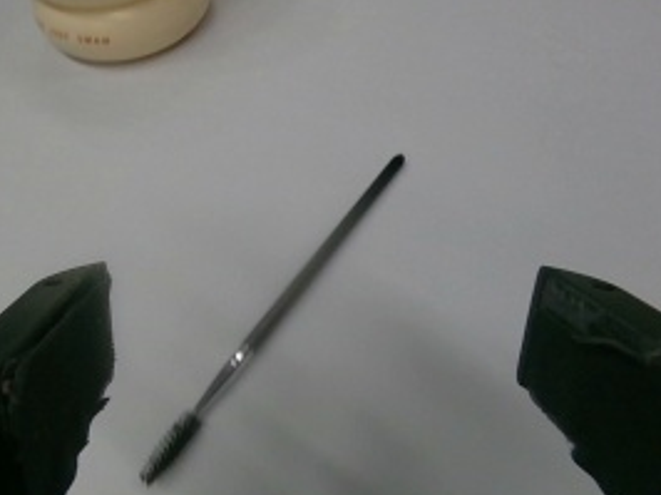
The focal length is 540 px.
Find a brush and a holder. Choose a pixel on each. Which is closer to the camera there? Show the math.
Brush: at (272, 319), depth ≈ 20.7 cm
Holder: at (115, 11), depth ≈ 27.4 cm
Depths: 20.7 < 27.4
Closer: brush
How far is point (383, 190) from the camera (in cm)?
23.7
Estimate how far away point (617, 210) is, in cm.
22.0
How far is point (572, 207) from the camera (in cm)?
22.3
